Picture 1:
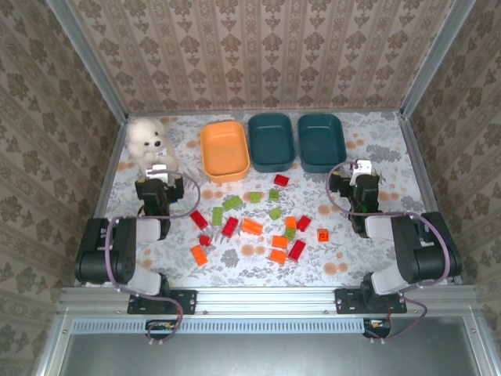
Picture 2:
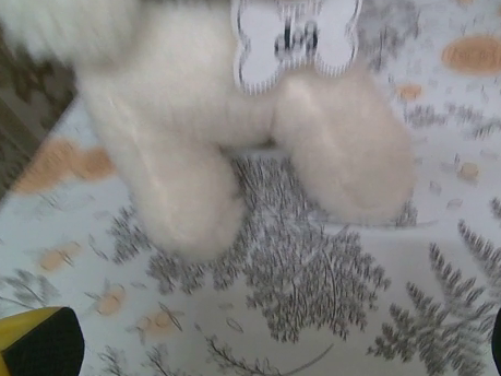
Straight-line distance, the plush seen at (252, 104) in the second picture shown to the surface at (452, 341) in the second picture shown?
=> approximately 4.6 inches
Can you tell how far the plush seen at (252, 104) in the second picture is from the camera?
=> approximately 6.4 inches
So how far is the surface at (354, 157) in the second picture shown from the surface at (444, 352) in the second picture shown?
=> approximately 3.2 inches
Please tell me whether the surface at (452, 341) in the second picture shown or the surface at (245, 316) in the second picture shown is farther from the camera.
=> the surface at (245, 316) in the second picture shown
